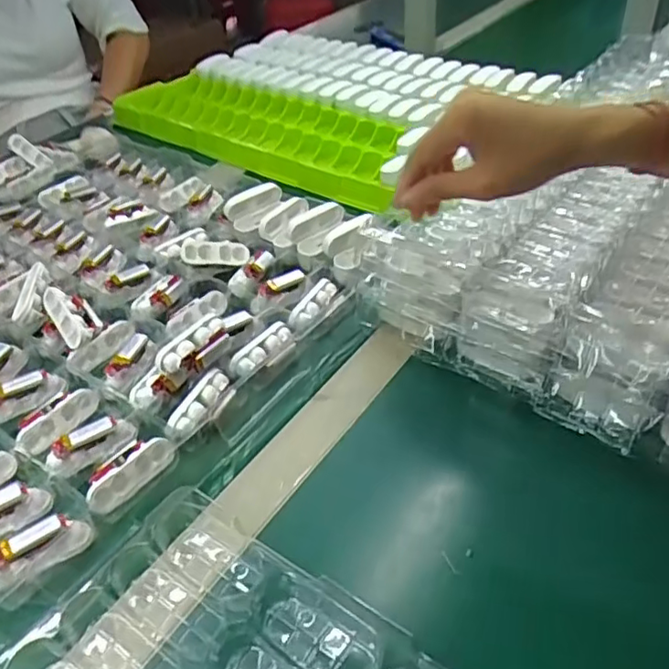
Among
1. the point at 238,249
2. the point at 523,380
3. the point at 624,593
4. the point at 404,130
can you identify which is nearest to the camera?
the point at 624,593

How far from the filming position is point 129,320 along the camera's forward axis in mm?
536

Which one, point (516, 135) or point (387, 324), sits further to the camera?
point (387, 324)

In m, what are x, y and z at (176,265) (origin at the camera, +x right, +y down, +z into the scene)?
(-0.151, -0.066, 0.582)

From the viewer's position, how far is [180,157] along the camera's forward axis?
733 mm

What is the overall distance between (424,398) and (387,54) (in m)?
0.750

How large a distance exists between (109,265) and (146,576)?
35.5 cm

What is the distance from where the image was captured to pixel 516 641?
33.7cm

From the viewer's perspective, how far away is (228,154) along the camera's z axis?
31.52 inches

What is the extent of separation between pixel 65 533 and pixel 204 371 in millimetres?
145

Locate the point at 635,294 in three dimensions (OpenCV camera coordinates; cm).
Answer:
(21.1, -2.8, 42.7)

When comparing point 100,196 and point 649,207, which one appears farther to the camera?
point 100,196

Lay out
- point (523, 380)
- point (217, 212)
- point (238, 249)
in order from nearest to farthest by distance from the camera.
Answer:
point (523, 380) → point (238, 249) → point (217, 212)

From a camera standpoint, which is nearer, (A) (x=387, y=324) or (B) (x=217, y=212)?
(A) (x=387, y=324)

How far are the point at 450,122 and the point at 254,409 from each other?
249 millimetres

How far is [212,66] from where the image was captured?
39.30 inches

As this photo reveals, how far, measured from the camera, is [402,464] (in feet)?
1.354

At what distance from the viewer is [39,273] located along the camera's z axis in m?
0.535

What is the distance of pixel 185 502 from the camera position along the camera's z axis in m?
0.365

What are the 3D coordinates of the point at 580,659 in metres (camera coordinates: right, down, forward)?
(0.136, 0.179, 0.336)

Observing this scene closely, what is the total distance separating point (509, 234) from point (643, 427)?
0.632ft

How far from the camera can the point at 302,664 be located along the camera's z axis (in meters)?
0.315

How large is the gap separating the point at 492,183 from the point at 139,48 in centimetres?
86.8
